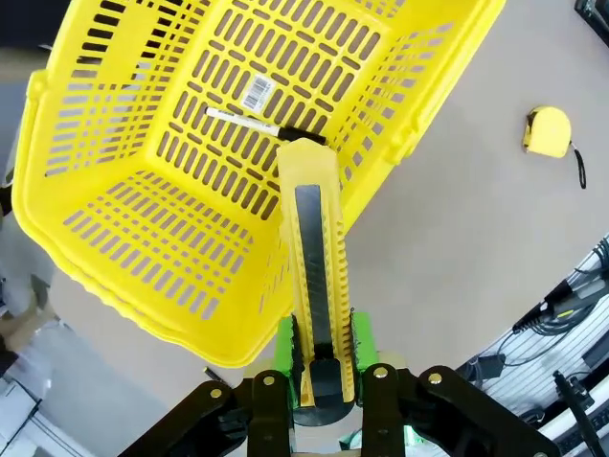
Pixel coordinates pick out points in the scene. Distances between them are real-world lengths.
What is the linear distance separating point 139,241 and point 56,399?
334.5 centimetres

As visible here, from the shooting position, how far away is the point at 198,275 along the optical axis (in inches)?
12.32

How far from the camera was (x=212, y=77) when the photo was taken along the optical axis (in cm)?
35.3

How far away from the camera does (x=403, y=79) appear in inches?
8.52

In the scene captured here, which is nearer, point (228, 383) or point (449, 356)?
point (449, 356)

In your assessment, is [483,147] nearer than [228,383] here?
Yes

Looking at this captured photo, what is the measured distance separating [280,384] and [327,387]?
4.5 cm

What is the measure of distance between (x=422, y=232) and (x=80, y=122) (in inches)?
15.19

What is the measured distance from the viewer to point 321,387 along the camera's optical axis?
0.457 feet

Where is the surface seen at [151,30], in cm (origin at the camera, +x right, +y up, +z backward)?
(-14.1, 18.4, -26.3)

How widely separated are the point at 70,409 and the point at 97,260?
330.6 cm

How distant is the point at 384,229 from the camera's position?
0.406 m

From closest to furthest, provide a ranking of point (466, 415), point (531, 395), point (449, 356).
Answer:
point (466, 415)
point (449, 356)
point (531, 395)

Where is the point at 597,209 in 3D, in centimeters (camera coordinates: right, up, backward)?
(40.6, 2.7, -35.7)

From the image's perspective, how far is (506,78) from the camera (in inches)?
12.58

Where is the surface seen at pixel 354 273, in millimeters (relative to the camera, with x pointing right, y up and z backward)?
(64, -57, -433)

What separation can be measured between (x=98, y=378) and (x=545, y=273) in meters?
2.651

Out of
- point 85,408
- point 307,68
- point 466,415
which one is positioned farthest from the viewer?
point 85,408

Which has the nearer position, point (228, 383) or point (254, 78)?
point (254, 78)

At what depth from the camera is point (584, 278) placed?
538mm

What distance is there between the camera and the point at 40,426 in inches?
97.69

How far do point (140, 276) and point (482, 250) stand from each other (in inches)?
15.31

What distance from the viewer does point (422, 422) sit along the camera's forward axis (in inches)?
3.68
